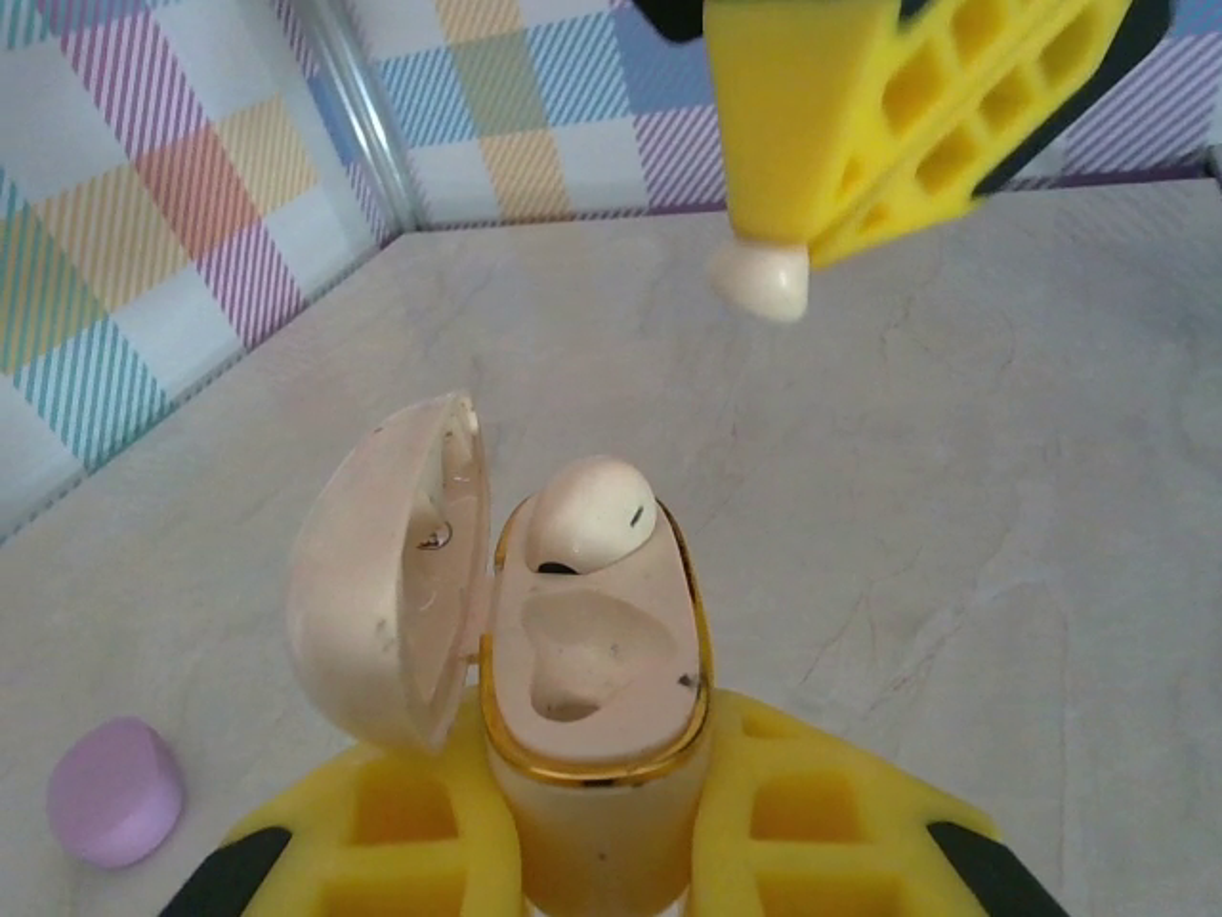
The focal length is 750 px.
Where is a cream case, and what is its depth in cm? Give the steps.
Location: (583, 629)
Opposite edges: (341, 467), (700, 790)
Apparent size = √((700 - 341)² + (790 - 467)²) = 483 px
Physical size ≈ 4.6 cm
Distance = focal length × physical size / apparent size = 750 × 4.6 / 483 = 7.1 cm
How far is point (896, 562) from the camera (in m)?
0.311
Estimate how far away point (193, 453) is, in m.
0.536
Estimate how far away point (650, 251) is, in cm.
62.3
